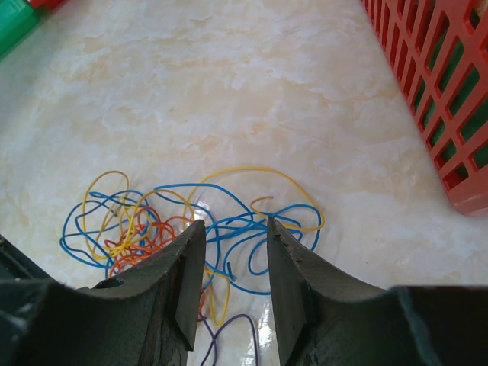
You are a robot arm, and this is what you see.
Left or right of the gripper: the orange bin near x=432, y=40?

right

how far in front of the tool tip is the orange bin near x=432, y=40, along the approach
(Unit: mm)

70

